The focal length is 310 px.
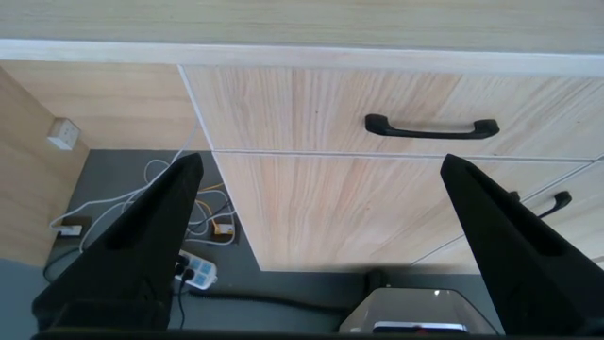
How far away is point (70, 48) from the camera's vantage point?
22.0 cm

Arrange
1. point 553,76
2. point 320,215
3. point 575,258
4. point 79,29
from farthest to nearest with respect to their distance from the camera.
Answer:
point 320,215 > point 553,76 > point 79,29 > point 575,258

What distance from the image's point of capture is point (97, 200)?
39.44 inches

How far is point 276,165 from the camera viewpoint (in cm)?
37.1

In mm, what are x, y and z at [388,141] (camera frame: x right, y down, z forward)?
(89, -33, 328)

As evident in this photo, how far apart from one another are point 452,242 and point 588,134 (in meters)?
0.391

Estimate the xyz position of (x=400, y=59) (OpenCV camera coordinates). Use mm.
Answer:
(71, -82, 230)

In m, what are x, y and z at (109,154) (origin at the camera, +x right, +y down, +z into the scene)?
(-0.659, -0.063, 1.072)

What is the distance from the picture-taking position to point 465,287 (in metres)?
1.002

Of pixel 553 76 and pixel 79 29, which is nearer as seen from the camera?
pixel 79 29

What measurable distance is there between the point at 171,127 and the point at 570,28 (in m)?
0.969

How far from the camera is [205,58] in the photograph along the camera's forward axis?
0.228m

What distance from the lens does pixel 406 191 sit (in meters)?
0.437

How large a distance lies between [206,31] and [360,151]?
0.196 m

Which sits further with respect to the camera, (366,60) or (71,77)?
(71,77)

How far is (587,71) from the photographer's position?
24.4 cm

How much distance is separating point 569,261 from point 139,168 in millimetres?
1157

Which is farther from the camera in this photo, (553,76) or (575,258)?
(553,76)

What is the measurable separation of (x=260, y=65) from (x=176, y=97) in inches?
28.68

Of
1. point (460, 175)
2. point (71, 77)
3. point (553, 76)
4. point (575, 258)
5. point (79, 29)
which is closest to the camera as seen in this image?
point (575, 258)

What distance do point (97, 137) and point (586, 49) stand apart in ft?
3.899

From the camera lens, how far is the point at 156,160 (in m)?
1.073

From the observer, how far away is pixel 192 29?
0.730 ft
